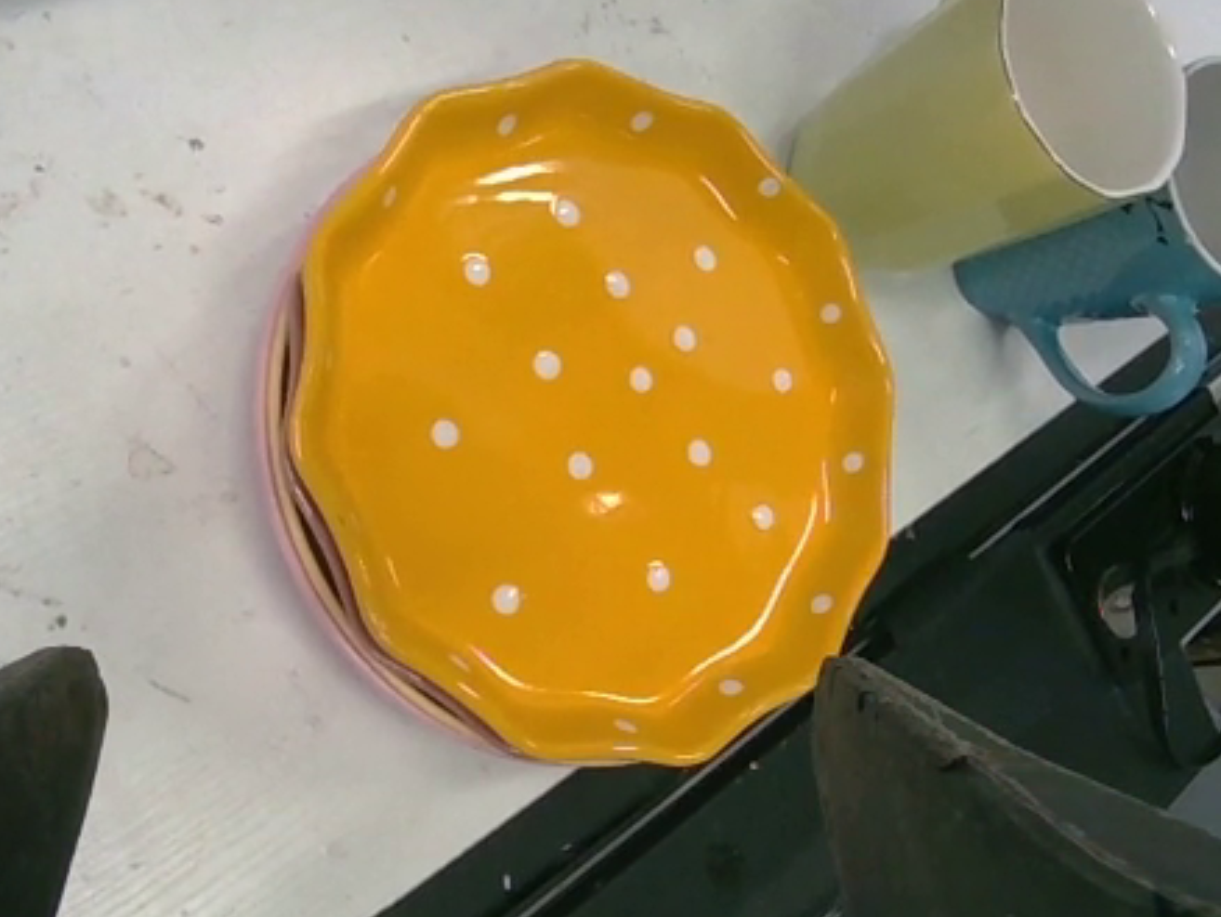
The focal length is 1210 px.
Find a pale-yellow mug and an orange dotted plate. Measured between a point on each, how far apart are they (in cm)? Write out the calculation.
Pale-yellow mug: at (999, 126), depth ≈ 35.3 cm
Orange dotted plate: at (595, 399), depth ≈ 34.6 cm
Gap across the image ≈ 14.5 cm
Depth gap = 35.3 − 34.6 = 0.7 cm
Straight-line distance = √(gap across the image² + depth gap²) = √(14.5² + 0.7²) = 14.5 cm
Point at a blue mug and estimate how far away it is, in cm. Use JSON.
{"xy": [1202, 243], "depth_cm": 41.7}
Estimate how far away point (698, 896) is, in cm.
40.3
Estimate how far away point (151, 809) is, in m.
0.326
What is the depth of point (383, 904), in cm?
35.3
